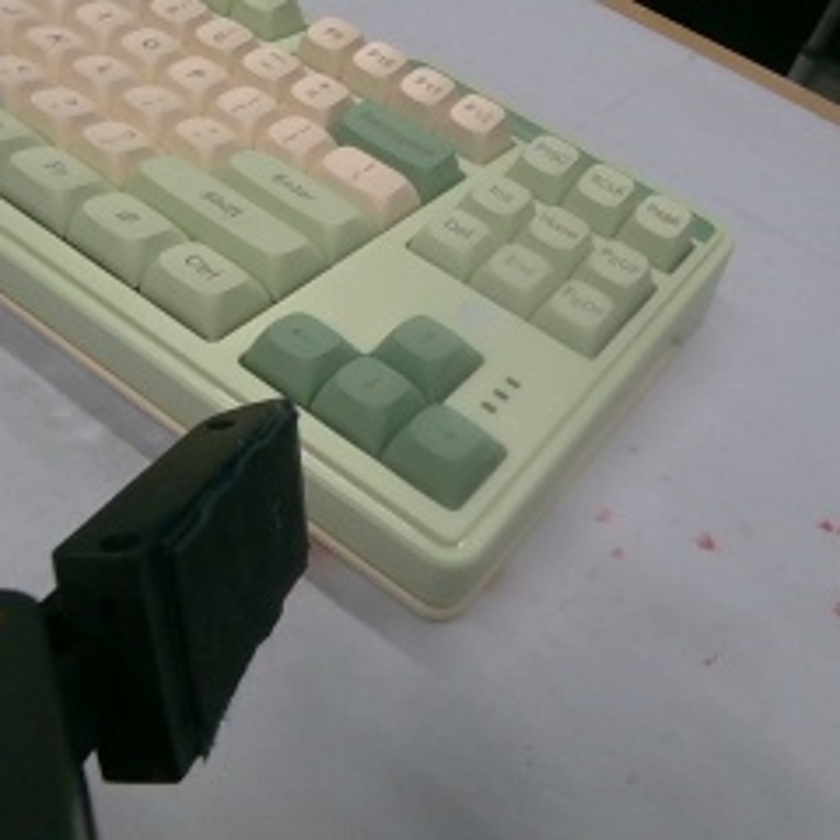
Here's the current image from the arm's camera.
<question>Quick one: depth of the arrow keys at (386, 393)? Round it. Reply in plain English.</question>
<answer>Maybe 15 cm.</answer>
